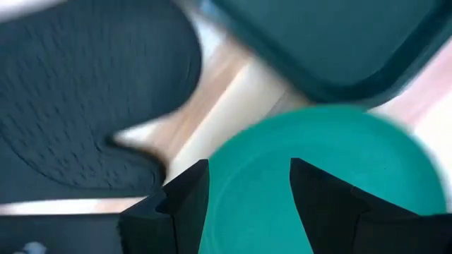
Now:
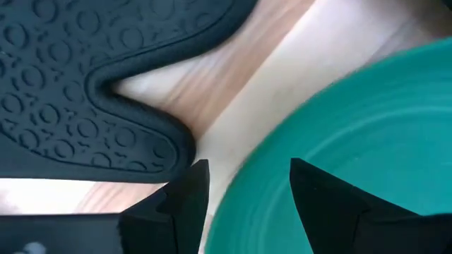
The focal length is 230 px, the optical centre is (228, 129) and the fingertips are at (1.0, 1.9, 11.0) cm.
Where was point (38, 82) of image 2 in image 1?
[64, 139]
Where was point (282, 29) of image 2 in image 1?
[215, 96]
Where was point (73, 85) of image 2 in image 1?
[86, 139]
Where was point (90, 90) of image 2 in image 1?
[97, 141]
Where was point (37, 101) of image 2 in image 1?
[62, 150]
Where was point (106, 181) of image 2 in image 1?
[108, 198]
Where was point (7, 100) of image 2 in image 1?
[41, 150]
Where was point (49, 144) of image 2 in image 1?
[70, 177]
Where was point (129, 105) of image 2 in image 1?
[122, 149]
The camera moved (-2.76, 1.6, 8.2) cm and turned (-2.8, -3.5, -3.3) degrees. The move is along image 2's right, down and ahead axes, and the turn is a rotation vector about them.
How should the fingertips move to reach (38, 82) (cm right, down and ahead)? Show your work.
Match in image 1: (64, 139)
Lens distortion: small
With the camera's turn undone = (64, 139) rotated by (2.8, 3.5, 3.3) degrees = (84, 119)
Shift in x = 84 - 38 = 46 px
Pixels from centre = 84 - 228 = -144 px
Depth = (focal length * move right - pixels from centre * move ahead) / shift = (230 * (-2.76) - (-144) * 8.2) / 46 = (-634.8 - (-1180.8)) / 46 = 546 / 46 = 11.9 cm
Right of the camera: about -10.0 cm
Down from the camera: about -2.5 cm
Offset = (right, down, depth) - fingertips = (-10.0, -2.5, 11.9) - (1.0, 1.9, 11.0) = (-11.0, -4.4, 0.9) cm
If I closed now, would that point be between the fingertips? no
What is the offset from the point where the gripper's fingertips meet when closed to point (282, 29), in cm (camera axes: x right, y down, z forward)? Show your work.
Match in image 1: (215, 96)
Lens distortion: small
With the camera's turn undone = (215, 96) rotated by (2.8, 3.5, 3.3) degrees = (231, 84)
Shift in y = 84 - 29 = 55 px
Pixels from centre = 84 - 129 = -45 px
Depth = (focal length * move down - pixels from centre * move ahead) / shift = (230 * 1.6 - (-45) * 8.2) / 55 = (368 - (-369)) / 55 = 737 / 55 = 13.4 cm
Right of the camera = (x - centre x) * depth / focal length = (282 - 228) * 13.4 / 230 = 3.1 cm
Down from the camera = (y - centre y) * depth / focal length = (29 - 129) * 13.4 / 230 = -5.8 cm
Offset = (right, down, depth) - fingertips = (3.1, -5.8, 13.4) - (1.0, 1.9, 11.0) = (2.1, -7.7, 2.4) cm
If I closed now, would that point be between the fingertips? no
